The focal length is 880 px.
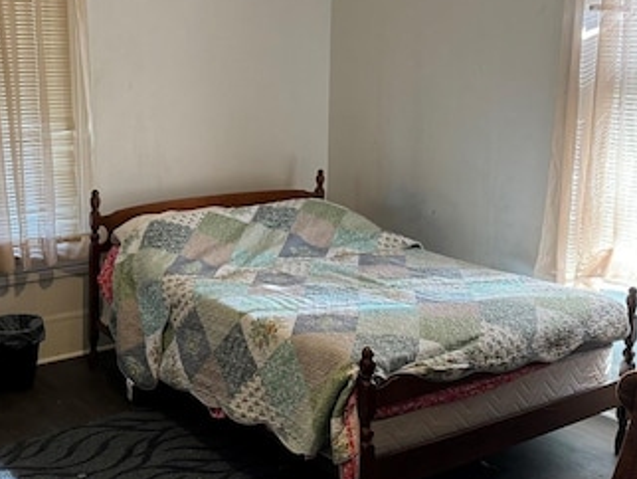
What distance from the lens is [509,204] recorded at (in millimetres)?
4112

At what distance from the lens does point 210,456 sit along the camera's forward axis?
335cm

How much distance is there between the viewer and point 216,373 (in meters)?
3.21

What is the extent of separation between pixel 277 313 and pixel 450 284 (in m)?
0.84

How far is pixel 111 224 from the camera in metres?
4.16

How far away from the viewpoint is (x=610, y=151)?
3.64 meters

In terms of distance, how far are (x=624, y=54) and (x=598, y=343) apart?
1165 millimetres

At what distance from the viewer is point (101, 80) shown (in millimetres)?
4152

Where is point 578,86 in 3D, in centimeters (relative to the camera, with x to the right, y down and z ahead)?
(108, -64, 367)

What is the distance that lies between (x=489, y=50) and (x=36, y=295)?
244cm

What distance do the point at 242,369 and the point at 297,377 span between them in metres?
0.30

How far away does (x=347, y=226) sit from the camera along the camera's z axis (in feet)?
14.1

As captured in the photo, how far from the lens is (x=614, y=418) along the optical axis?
382 centimetres

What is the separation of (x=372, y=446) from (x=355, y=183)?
8.16 feet

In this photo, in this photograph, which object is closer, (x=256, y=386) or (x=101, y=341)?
(x=256, y=386)

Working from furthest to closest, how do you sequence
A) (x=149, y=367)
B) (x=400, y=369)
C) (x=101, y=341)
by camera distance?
(x=101, y=341), (x=149, y=367), (x=400, y=369)

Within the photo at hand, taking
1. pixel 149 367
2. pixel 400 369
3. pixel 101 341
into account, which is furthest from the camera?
pixel 101 341

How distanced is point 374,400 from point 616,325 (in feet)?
3.76

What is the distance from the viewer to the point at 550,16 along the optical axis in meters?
3.82

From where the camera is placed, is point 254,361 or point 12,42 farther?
point 12,42

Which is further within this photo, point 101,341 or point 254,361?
point 101,341

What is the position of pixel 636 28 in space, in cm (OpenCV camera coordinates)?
(125, -83, 349)

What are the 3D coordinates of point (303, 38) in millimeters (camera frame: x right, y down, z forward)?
(-84, -1125, 4861)
